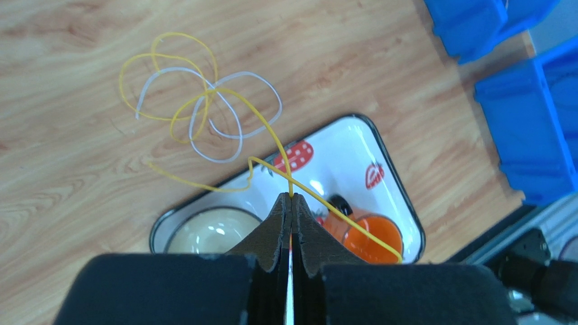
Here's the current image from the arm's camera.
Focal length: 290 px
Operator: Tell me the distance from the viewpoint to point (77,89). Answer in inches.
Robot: Maybe 13.9 inches.
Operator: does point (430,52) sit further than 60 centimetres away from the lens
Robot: no
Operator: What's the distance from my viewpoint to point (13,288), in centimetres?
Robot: Somewhere near 34.4 centimetres.
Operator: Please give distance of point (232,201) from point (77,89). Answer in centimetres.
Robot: ~23.5 centimetres
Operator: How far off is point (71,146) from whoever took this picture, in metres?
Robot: Maybe 0.354 metres.
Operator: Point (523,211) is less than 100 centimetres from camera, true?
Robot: yes
